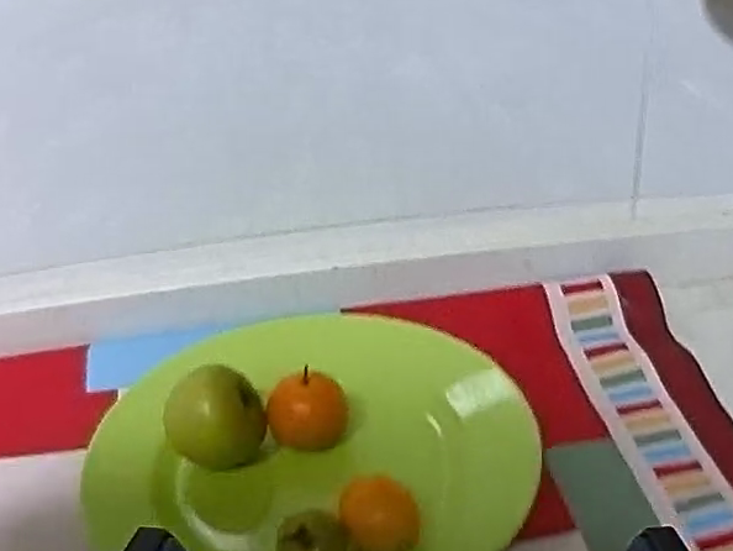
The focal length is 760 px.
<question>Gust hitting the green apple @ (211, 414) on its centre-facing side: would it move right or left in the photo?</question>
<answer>left</answer>
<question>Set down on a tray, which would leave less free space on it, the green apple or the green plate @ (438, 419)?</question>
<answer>the green plate</answer>
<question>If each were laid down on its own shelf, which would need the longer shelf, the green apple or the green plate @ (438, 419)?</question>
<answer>the green plate</answer>
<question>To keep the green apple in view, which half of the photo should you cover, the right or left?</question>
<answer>right</answer>
